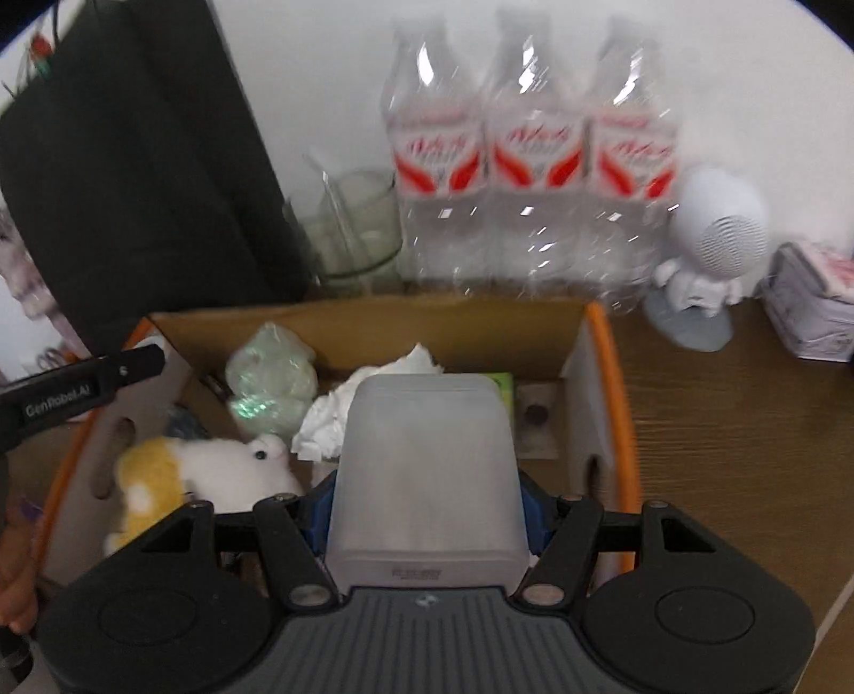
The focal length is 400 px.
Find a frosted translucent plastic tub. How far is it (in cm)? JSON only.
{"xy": [401, 538], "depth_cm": 9.4}
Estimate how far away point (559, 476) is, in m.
0.228
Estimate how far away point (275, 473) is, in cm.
21.9
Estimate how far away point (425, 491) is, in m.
0.105
